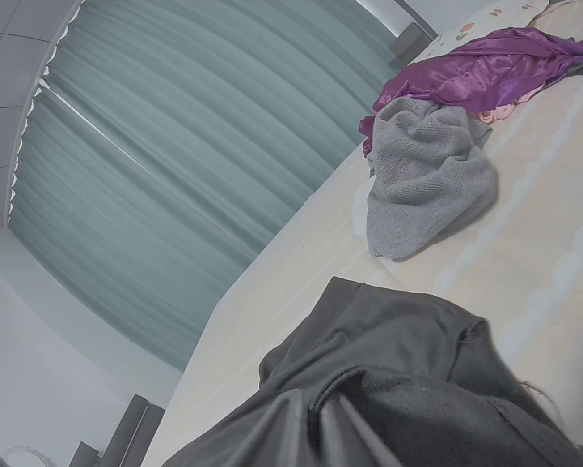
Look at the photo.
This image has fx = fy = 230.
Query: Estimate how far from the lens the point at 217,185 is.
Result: 150.3 centimeters.
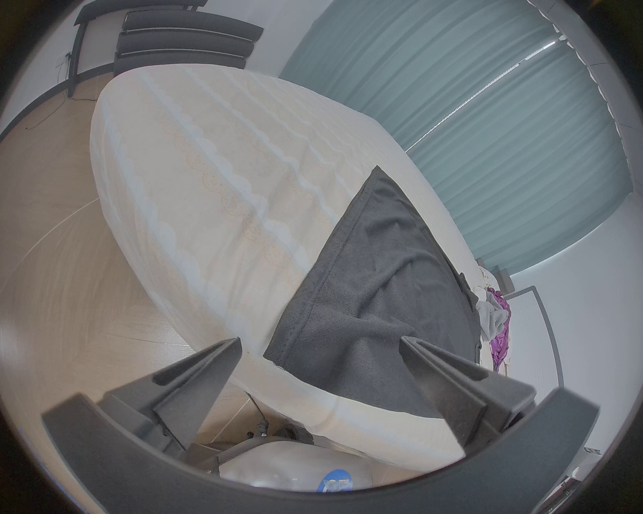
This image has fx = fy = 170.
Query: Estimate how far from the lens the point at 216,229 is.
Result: 11.6 centimeters.
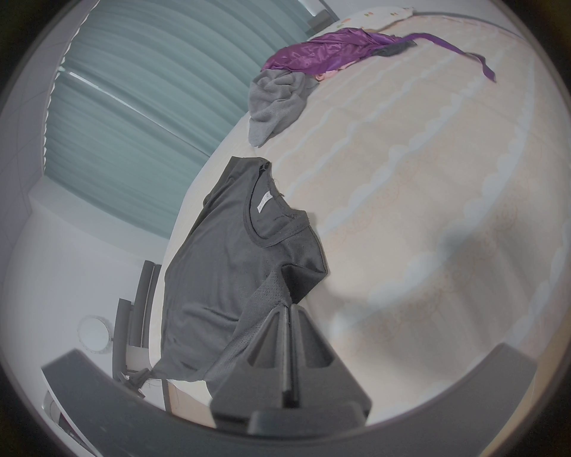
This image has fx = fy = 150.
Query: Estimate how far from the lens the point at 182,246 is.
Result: 45.4 centimeters.
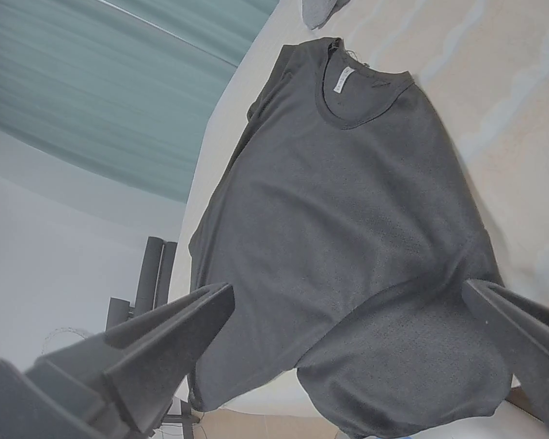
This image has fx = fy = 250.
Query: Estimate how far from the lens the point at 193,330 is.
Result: 8.0 centimeters.
